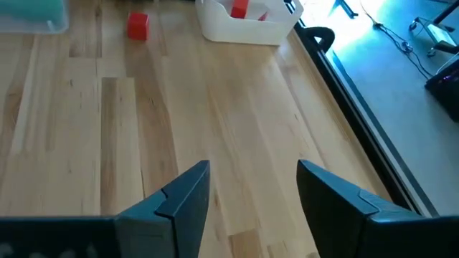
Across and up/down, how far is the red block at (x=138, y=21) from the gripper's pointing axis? left: 170 mm and up: 89 mm
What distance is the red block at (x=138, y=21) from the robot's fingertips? 377 mm
